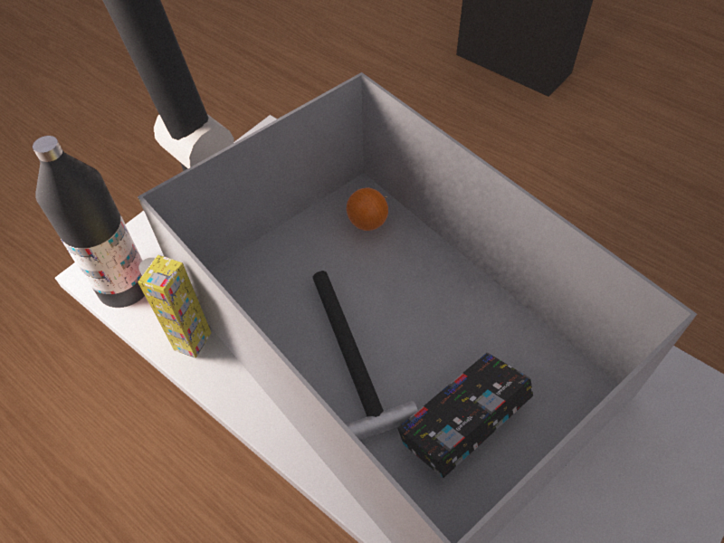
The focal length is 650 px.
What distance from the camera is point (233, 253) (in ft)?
3.569

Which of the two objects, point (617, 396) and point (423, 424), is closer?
point (617, 396)

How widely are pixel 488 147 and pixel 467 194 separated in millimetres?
1639

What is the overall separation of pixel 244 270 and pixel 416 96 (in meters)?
1.858

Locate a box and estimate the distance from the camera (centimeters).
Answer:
[465, 414], 85.7 centimeters

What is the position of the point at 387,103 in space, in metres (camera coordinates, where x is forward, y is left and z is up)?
(1.005, -0.040, 0.261)

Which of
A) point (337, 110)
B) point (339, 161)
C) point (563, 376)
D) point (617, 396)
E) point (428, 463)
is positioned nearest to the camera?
point (617, 396)

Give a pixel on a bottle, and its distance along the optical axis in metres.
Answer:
(88, 223), 0.875 metres

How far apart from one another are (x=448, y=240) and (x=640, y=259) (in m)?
1.372

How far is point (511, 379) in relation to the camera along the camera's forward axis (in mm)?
882

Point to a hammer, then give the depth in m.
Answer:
[358, 370], 0.929 m

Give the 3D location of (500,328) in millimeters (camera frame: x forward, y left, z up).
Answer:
(995, -213, -87)

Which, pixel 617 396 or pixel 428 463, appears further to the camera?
pixel 428 463

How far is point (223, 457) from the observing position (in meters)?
1.824

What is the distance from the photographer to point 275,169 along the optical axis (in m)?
1.024

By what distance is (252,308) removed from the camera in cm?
102.5

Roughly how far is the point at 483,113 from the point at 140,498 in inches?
74.81

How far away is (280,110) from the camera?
2.685 m

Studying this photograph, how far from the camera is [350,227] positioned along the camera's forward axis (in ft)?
3.670

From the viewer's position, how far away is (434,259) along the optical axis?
1075 millimetres
